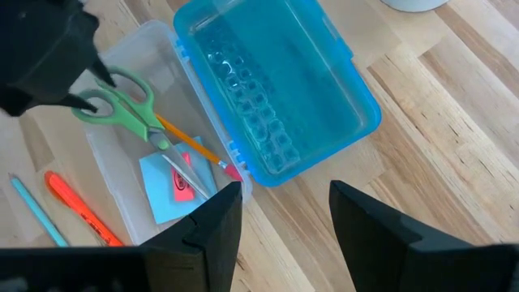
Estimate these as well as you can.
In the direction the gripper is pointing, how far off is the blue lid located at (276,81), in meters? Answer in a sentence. The approach-axis offset between the TCP and the blue lid located at (276,81) is 0.204 meters.
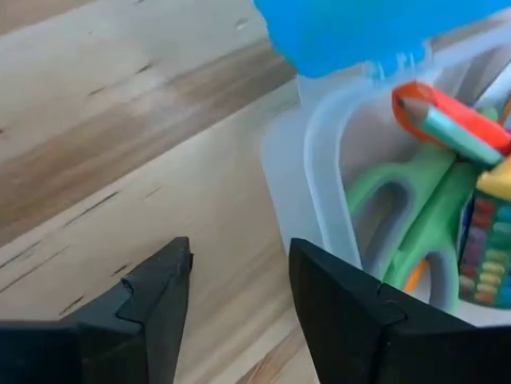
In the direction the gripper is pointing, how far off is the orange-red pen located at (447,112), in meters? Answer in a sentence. The approach-axis offset between the TCP and the orange-red pen located at (447,112) is 0.029 meters.
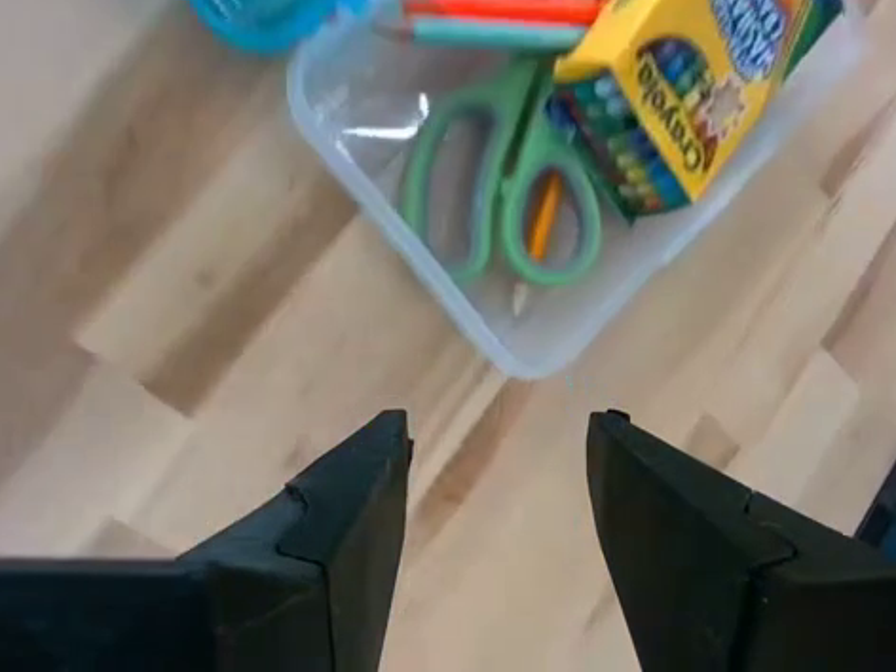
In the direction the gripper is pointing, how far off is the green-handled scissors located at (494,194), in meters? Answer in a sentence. The approach-axis offset between the TCP and the green-handled scissors located at (494,194) is 0.140 meters.
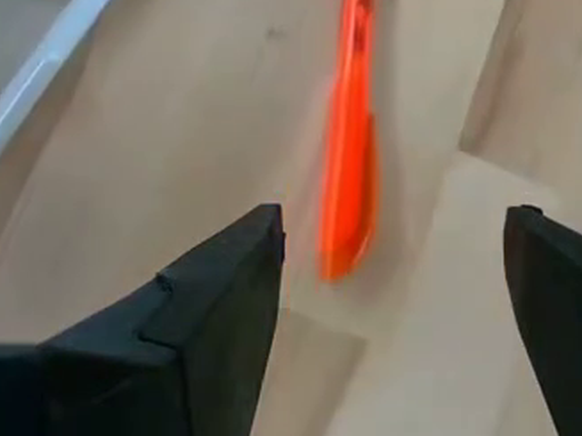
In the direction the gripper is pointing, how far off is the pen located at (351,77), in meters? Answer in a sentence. The approach-axis offset between the TCP and the pen located at (351,77) is 0.085 meters.
